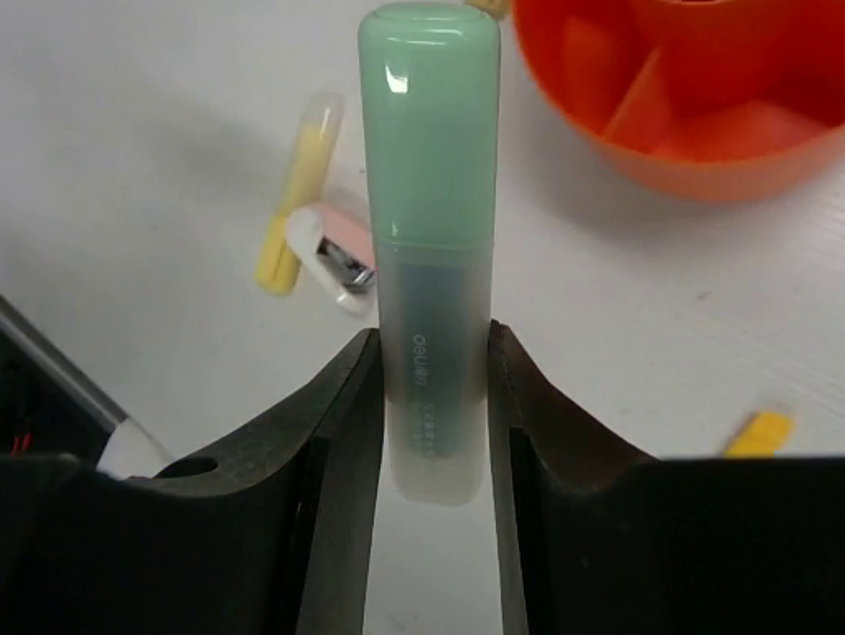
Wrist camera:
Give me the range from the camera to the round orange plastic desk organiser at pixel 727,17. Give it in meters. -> 0.200 m
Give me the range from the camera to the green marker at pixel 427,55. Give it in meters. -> 0.103 m
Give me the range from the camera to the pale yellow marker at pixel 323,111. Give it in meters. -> 0.391 m
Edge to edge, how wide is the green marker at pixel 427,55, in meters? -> 0.022 m
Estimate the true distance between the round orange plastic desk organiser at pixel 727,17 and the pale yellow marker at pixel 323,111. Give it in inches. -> 9.9 in
